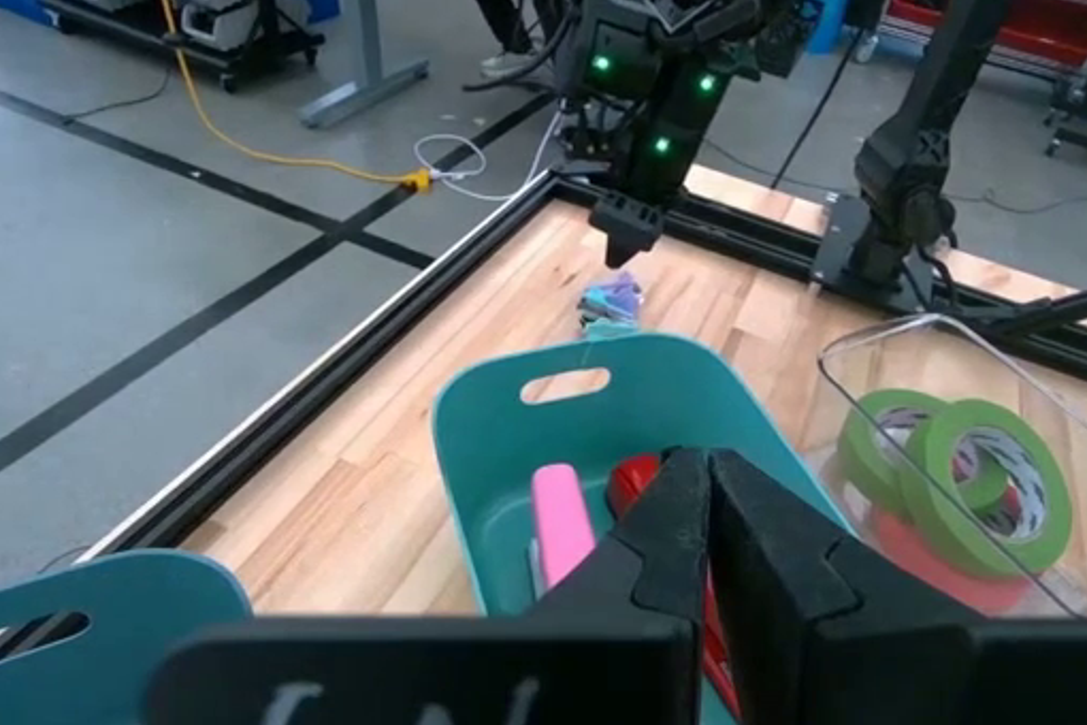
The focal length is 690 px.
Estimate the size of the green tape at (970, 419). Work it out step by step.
Actual span ≈ 11.8 cm
Edges: (931, 419), (1043, 569)
Span in pixels = √((1043 - 931)² + (569 - 419)²) = 187 px
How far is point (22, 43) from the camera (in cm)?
263.2
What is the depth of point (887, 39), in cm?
415.6
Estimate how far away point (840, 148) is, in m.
3.180
